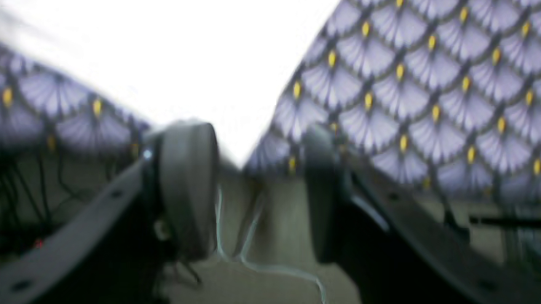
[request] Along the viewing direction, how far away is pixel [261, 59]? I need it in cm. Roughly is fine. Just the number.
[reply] 18
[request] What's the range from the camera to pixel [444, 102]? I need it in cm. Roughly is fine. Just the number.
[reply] 19
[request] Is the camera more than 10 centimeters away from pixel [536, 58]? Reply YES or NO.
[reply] YES
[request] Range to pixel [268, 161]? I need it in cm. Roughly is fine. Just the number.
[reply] 17
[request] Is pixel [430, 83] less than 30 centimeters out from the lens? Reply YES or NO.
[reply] YES
